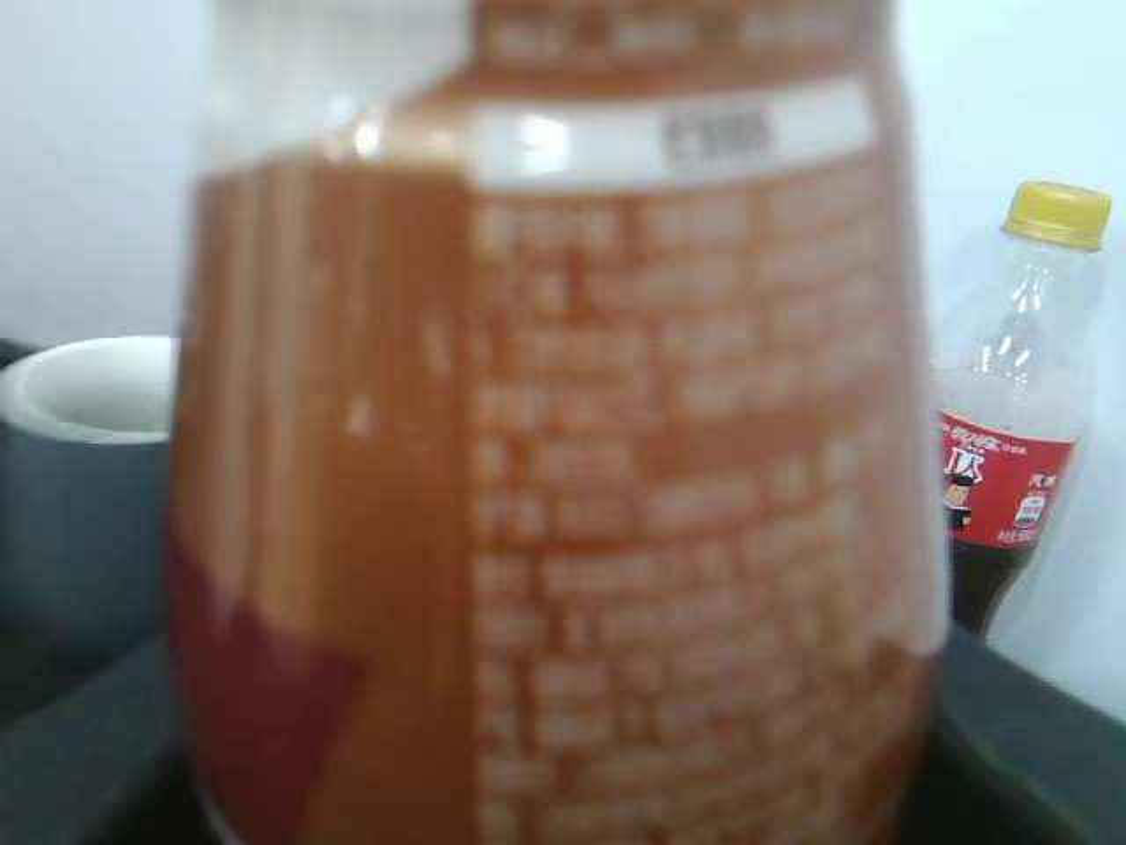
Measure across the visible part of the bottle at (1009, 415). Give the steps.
Real span ≈ 16.6 cm
Opposite edges: (989, 620), (1033, 184)
Span in the image = √((1033 − 989)² + (620 − 184)²) = 438 px
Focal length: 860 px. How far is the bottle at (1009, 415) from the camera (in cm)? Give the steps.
Distance from the camera = focal length × real span / span in the image = 860 × 16.6 / 438 = 32.6 cm
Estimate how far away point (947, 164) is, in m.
0.35
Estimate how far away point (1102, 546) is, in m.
0.35
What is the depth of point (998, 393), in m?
0.32
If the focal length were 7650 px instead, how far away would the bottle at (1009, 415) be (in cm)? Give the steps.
Distance from the camera = focal length × real span / span in the image = 7650 × 16.6 / 438 = 289.9 cm
